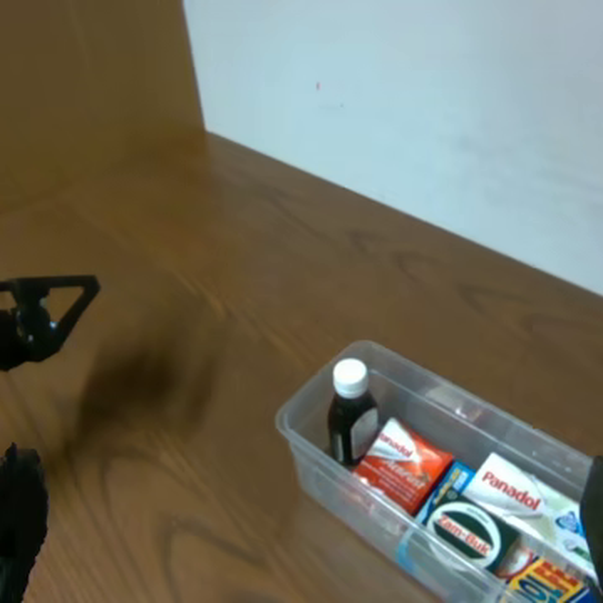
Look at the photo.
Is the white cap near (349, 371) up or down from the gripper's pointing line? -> down
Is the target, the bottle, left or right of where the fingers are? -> right
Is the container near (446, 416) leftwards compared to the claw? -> no
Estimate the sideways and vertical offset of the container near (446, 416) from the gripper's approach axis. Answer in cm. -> right 12.2 cm and down 23.9 cm
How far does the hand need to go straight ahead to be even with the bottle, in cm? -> about 33.8 cm
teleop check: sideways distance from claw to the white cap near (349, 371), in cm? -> right 3.0 cm
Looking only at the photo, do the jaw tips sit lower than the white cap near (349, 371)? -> yes
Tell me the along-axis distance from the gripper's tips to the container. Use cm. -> about 34.6 cm
